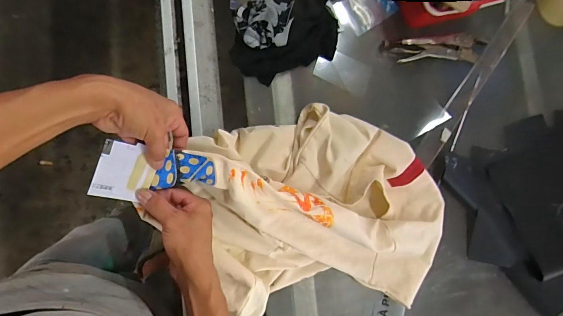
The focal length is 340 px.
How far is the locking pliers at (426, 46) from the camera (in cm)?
63.8
